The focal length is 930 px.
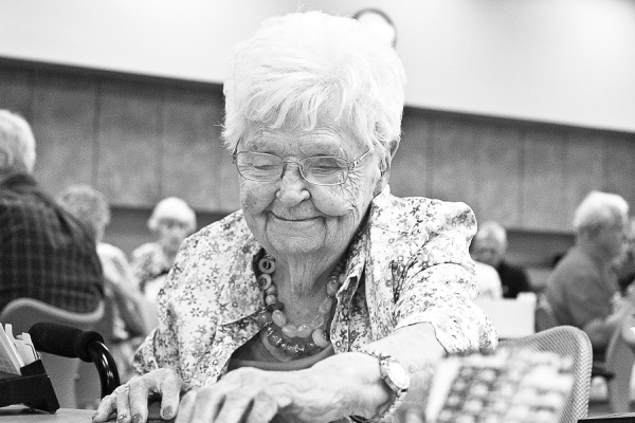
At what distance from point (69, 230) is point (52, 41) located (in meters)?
3.99

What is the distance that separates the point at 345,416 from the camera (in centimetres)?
100

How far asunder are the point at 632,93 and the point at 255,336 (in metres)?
8.30

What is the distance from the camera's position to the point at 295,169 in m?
1.45

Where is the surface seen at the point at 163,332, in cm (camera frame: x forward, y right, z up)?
(170, -28, -22)

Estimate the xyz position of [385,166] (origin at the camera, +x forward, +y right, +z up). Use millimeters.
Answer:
(1583, 116, 76)

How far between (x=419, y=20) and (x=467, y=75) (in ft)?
2.12

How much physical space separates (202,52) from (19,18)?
1398 mm

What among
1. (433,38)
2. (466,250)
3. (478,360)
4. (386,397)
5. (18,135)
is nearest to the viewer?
(478,360)

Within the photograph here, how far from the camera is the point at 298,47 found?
1.43m

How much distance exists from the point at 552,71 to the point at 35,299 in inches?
263

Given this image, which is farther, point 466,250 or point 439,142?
point 439,142

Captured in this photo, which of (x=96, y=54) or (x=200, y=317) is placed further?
(x=96, y=54)

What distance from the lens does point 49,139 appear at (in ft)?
23.5

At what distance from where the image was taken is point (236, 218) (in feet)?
5.88

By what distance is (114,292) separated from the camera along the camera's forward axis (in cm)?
441

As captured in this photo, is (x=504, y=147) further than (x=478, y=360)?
Yes

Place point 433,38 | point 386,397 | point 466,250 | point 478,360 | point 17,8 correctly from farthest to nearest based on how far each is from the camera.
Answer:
1. point 433,38
2. point 17,8
3. point 466,250
4. point 386,397
5. point 478,360

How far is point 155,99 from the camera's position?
753 centimetres

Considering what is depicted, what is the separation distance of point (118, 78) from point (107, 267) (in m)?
3.16

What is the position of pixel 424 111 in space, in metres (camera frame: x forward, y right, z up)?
(8.29, 0.95, 0.89)

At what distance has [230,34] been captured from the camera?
296 inches

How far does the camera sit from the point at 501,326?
13.5 feet
